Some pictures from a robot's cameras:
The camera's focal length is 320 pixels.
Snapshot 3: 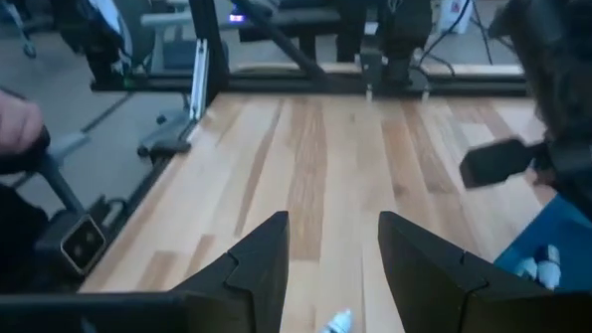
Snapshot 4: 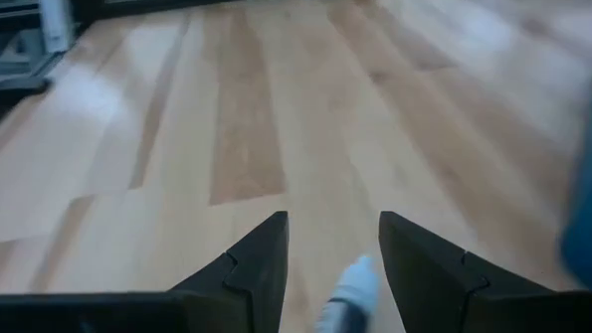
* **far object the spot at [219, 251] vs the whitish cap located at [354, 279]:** the spot at [219, 251]
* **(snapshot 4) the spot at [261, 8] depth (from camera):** 45.0 cm
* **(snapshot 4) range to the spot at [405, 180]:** 18.9 cm
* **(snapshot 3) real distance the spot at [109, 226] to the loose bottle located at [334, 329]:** 27.6 cm
